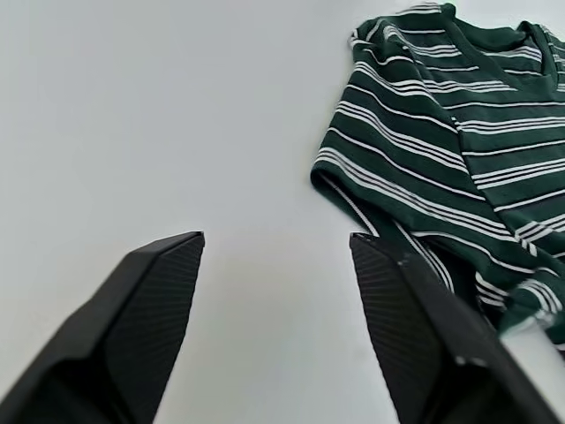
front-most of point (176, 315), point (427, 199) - point (176, 315)
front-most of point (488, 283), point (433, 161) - point (488, 283)
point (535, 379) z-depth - 147 mm
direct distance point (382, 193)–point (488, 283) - 80 mm
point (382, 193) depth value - 175 mm
